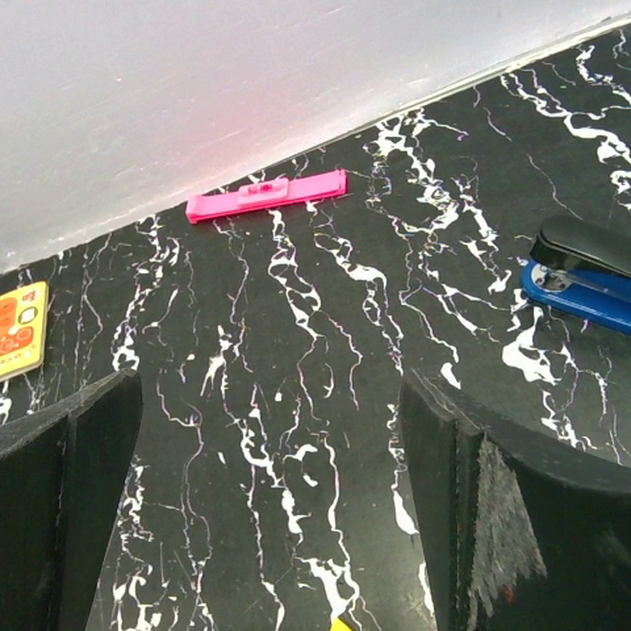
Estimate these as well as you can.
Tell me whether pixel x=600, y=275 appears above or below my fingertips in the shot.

above

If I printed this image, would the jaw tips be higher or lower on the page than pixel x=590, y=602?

higher

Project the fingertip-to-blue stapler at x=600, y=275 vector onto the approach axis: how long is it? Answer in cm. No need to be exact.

13

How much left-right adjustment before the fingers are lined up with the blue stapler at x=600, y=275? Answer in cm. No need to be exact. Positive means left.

-19

